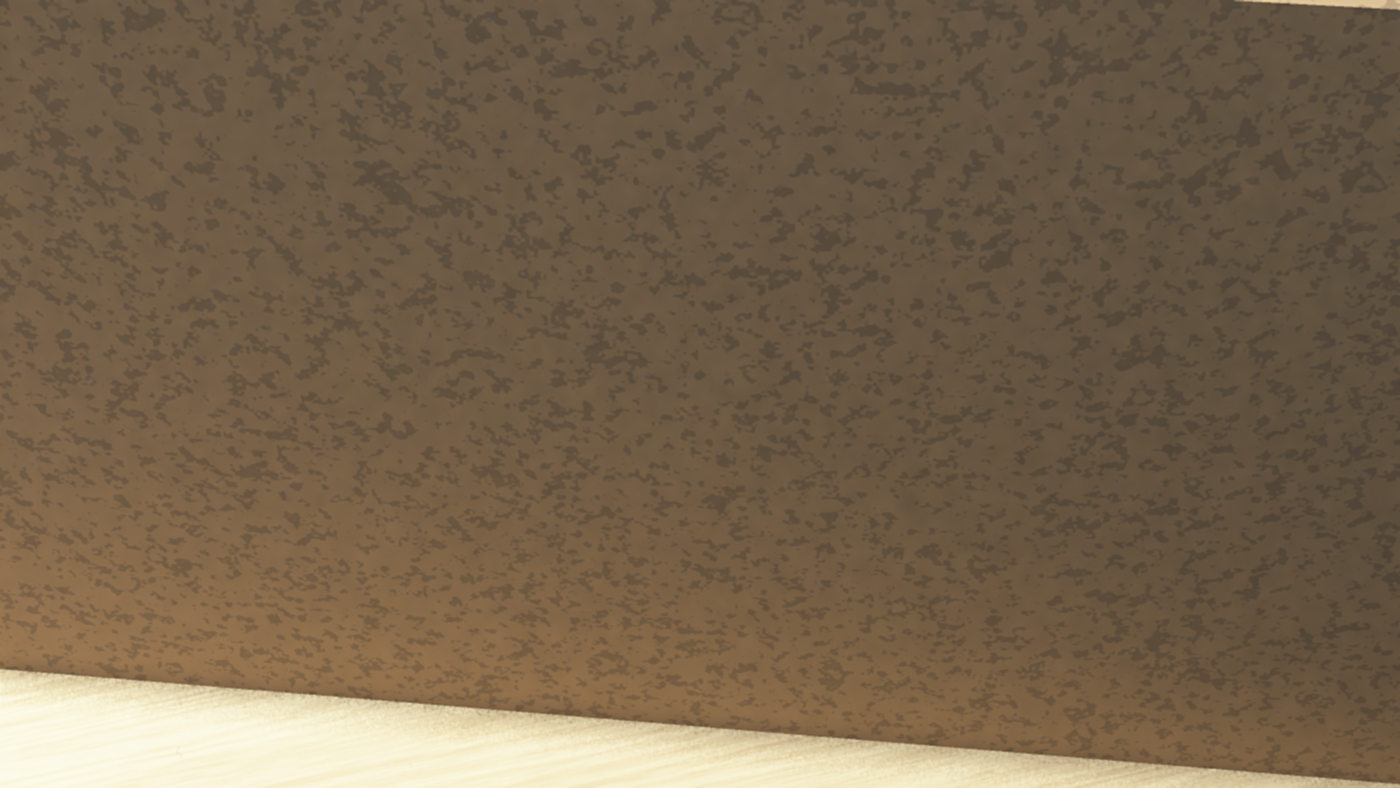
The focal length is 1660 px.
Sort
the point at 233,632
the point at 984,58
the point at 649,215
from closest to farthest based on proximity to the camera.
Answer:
the point at 984,58, the point at 649,215, the point at 233,632

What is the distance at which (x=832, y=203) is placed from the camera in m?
0.23

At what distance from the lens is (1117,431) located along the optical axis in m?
0.25

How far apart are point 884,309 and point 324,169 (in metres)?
0.08

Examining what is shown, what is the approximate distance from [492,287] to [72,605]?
0.415 feet

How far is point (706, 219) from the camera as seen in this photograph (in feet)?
0.76

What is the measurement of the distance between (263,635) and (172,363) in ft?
0.24

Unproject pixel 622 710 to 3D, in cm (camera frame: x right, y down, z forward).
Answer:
(-1.5, 6.2, 32.3)

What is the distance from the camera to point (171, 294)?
0.25 metres

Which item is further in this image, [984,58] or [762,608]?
[762,608]

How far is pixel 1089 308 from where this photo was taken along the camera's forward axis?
23.6 cm

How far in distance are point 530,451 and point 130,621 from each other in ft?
0.33

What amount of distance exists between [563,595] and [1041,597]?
8.4 centimetres

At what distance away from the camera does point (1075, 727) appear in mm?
313

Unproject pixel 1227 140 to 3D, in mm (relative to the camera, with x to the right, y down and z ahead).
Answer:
(68, -33, 213)

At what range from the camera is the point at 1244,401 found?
9.70 inches

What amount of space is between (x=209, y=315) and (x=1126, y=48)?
14.0 centimetres

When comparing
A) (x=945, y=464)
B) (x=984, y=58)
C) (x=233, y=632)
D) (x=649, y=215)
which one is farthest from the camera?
(x=233, y=632)

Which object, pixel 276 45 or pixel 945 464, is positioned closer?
pixel 276 45

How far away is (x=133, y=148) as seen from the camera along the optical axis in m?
0.23

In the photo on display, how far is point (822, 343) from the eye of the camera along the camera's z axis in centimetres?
24.6

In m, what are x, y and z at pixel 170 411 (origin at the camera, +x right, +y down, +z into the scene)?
(-0.087, 0.003, 0.271)

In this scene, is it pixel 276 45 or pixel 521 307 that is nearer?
pixel 276 45
